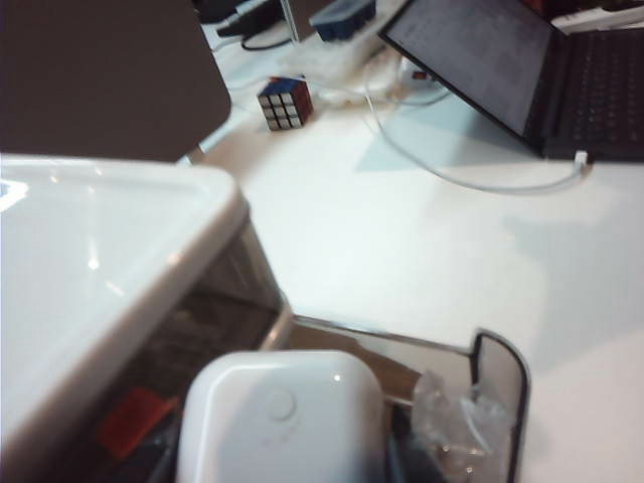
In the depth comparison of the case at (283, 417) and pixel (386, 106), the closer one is the case at (283, 417).
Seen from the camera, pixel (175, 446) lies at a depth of 8 cm.
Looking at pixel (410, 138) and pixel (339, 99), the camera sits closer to pixel (410, 138).
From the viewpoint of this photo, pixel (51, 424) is 9 cm away.
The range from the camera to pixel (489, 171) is 52 cm.
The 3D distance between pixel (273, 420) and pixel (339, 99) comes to 68 cm.
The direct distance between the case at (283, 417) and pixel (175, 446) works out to 2 cm.
